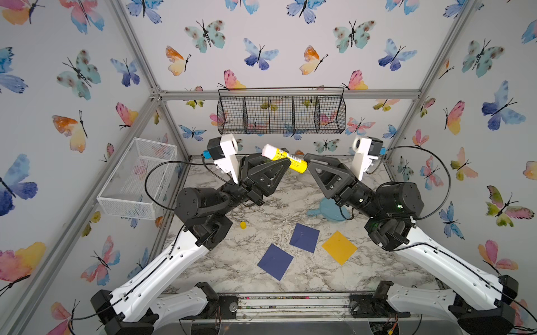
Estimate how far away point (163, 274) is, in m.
0.409
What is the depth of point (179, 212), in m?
0.394
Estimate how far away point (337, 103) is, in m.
0.965
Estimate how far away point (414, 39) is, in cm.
81.3
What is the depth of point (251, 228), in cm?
95.6
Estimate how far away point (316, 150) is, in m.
1.254
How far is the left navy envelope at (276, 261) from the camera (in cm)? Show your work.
Actual span ≈ 10.7 cm
Endpoints: (268, 272), (283, 250)
Span in the image = √((283 - 268)² + (272 - 250)²) = 27 px
Focal length ≈ 210 px
Depth = focal length × actual span / span in the image = 210 × 10.7 / 27 = 83.2 cm
